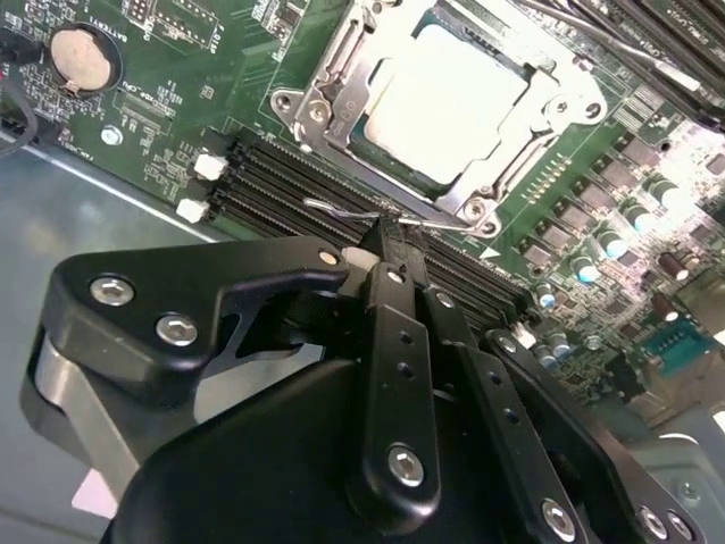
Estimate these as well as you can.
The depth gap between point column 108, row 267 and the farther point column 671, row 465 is 10.4 centimeters.
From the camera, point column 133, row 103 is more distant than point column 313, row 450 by 9.9 centimeters.
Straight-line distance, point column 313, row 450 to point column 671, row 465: 17.8 centimeters.
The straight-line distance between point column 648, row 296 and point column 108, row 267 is 21.1 centimeters.
